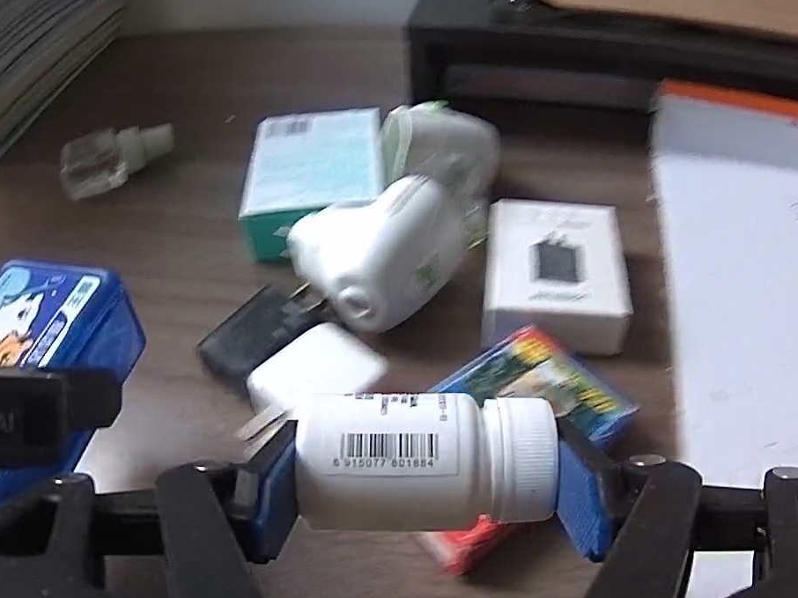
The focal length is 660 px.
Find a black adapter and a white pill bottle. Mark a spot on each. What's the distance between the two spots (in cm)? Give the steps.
Black adapter: pixel (244, 334), depth ≈ 26.5 cm
White pill bottle: pixel (420, 461), depth ≈ 12.0 cm
Offset across the image ≈ 7.4 cm
Depth offset = 26.5 - 12.0 = 14.5 cm
Total distance = sqrt(offset across the image^2 + depth offset^2) = sqrt(7.4^2 + 14.5^2) = 16.3 cm
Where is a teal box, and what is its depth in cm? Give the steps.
Pixel: (310, 175)
Edge pixels: (242, 192), (384, 178)
Apparent span = sqrt((384 - 242)^2 + (192 - 178)^2) = 143 px
Real span ≈ 7.3 cm
Depth = focal length * real span / apparent span = 660 * 7.3 / 143 = 33.7 cm
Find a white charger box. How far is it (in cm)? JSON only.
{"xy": [557, 268], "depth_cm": 28.4}
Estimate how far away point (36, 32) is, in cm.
44.6
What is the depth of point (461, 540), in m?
0.197
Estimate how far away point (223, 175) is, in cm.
39.5
